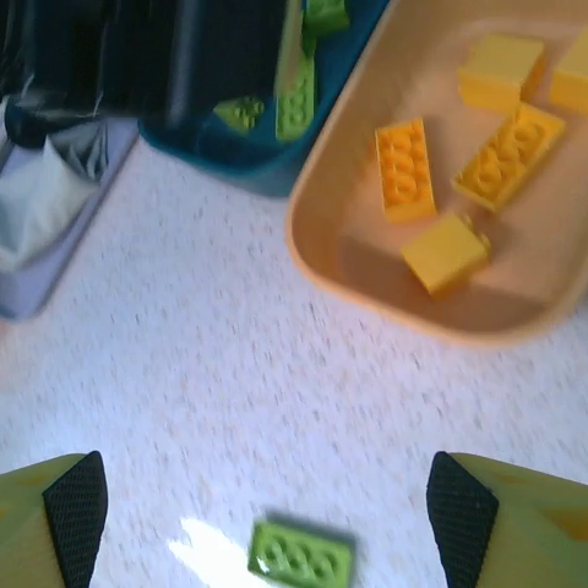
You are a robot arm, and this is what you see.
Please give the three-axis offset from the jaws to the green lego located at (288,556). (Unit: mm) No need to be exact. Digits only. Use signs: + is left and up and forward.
(-16, -197, 123)
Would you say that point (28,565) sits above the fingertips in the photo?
no
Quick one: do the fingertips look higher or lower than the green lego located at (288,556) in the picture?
higher
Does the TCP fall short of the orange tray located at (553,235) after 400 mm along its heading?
no
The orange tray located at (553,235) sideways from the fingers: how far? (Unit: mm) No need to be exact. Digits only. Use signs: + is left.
-172
